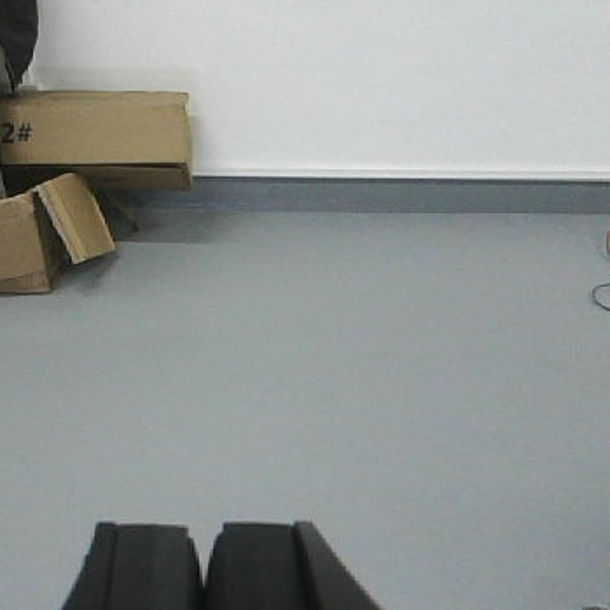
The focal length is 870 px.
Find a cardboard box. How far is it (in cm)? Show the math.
Pixel: (128, 140)
Endpoints: (94, 91), (94, 186)
Apparent size = 186 − 91 = 95 px
True size ≈ 25.6 cm
Distance from the camera = focal length × true size ÷ apparent size = 870 × 25.6 ÷ 95 = 234.4 cm
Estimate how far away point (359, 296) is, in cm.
210.7
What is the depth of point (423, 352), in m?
1.887
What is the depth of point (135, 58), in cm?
236.0
